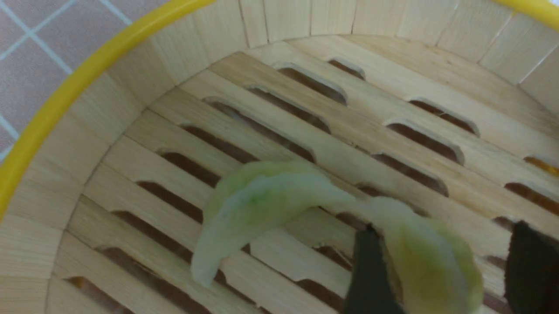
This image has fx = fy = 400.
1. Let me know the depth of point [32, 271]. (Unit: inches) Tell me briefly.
Point [32, 271] lies at roughly 5.2 inches from the camera.
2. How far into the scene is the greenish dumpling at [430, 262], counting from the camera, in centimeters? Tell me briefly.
In this image, the depth of the greenish dumpling at [430, 262] is roughly 12.5 centimeters.
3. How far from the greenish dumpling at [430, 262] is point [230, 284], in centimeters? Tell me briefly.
A string stretched from point [230, 284] to the greenish dumpling at [430, 262] would measure 6.6 centimeters.
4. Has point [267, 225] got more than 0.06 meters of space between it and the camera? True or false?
true
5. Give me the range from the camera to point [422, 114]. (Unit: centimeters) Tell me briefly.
From where the picture was taken, point [422, 114] is about 16.3 centimeters away.
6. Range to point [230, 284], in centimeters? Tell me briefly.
Relative to the camera, point [230, 284] sits at a depth of 13.6 centimeters.
